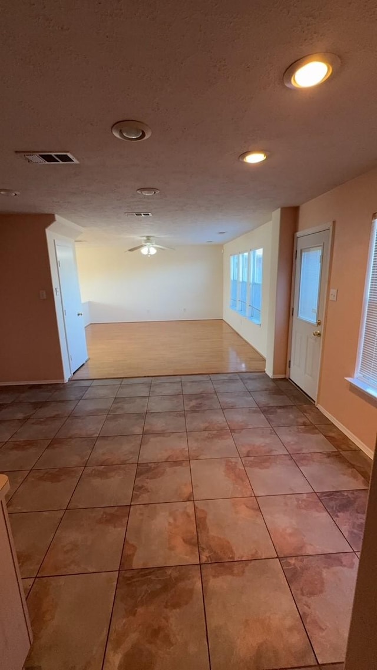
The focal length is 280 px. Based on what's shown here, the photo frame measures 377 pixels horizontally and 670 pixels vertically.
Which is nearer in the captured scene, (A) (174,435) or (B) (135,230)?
(A) (174,435)

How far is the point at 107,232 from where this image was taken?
5.47m

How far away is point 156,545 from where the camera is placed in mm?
1700

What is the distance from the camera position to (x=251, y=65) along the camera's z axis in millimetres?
1122

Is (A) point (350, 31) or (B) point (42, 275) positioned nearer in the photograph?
(A) point (350, 31)

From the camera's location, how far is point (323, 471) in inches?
90.7

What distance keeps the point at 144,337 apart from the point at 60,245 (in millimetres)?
3247

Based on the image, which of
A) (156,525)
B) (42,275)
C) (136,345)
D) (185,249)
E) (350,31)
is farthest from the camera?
(185,249)

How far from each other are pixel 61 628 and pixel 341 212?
141 inches

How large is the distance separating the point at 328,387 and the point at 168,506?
83.3 inches

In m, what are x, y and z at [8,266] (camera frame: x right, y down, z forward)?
(-2.52, -0.95, 3.98)

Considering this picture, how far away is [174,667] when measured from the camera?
46.1 inches

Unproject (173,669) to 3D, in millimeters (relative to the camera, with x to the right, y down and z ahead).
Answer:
(-61, 1367, 1162)

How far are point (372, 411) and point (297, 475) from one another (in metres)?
0.86

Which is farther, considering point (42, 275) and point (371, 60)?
point (42, 275)

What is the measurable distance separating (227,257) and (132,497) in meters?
7.47

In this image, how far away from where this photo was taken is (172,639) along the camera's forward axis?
1.26 m

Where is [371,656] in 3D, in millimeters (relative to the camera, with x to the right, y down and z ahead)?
(508, 894, 791)

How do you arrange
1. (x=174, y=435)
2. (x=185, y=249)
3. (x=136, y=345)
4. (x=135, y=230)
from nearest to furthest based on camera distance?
(x=174, y=435) < (x=135, y=230) < (x=136, y=345) < (x=185, y=249)

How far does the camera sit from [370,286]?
242 cm

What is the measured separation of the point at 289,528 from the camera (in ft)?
5.90

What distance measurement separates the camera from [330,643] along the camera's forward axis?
49.0 inches

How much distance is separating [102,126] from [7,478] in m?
1.75
